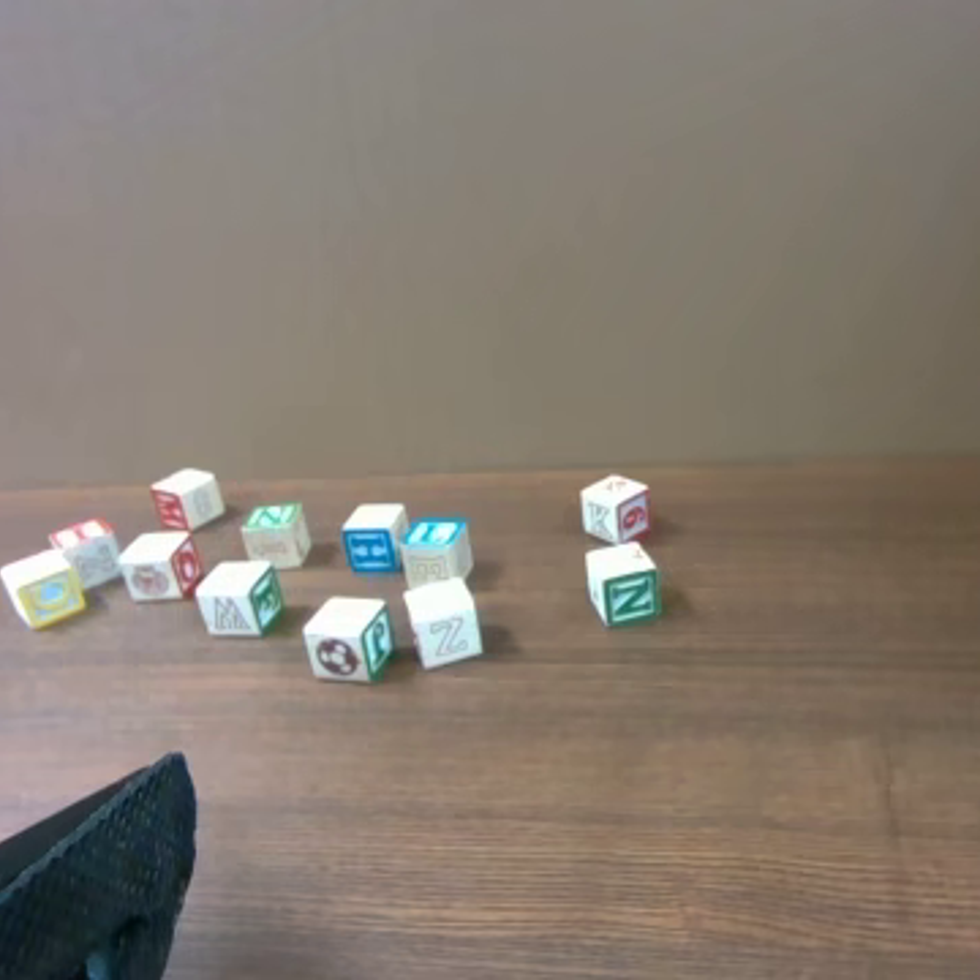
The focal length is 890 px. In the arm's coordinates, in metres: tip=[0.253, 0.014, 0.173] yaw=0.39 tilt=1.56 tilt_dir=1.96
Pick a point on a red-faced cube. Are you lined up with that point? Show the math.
Red-faced cube: pixel (613, 502)
Going straight down, the gripper lands: below the image
Offset right in the image ≈ -0.015 m
Offset up in the image ≈ 0.397 m
Image right, in the arm's axes = (cos(yaw), sin(yaw)) = (cos(0.39), sin(0.39)) = (0.925, 0.380)
Image up, in the arm's axes = (-sin(yaw), cos(yaw)) = (-0.380, 0.925)
Move = offset right × image right + offset up × image up = -0.015 × (0.925, 0.380) + 0.397 × (-0.380, 0.925) = (-0.165, 0.362) m
New position = tip + move = (0.253, 0.014) + (-0.165, 0.362) = (0.088, 0.376) m
Length of the move = √((-0.165)² + 0.362²) = 0.398 m
Lined up (within 0.02 m)? 0.398 ≥ 0.02, so no
